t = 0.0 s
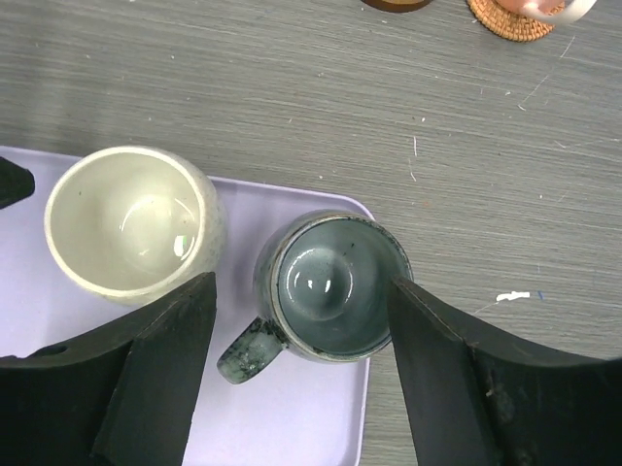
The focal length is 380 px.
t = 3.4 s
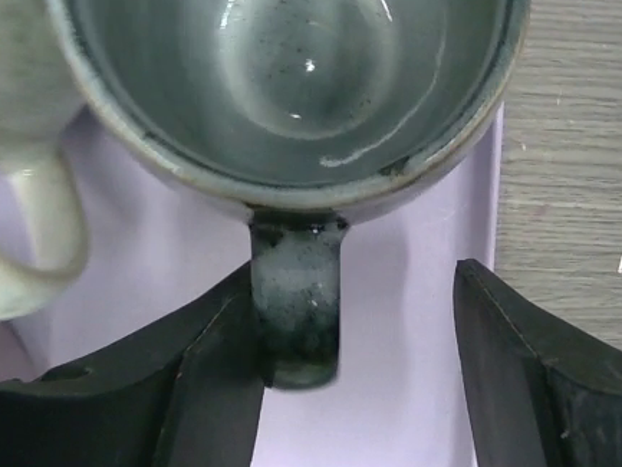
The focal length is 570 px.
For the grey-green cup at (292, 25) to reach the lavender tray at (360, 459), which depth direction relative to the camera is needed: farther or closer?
farther

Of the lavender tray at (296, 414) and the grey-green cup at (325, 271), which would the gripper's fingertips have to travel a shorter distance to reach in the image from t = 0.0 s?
the grey-green cup

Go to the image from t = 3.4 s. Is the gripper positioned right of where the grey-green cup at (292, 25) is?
yes

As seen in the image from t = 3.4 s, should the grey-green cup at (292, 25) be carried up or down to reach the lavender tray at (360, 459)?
down

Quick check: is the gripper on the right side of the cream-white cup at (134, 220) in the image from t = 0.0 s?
yes

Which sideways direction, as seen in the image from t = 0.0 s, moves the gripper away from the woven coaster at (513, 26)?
left

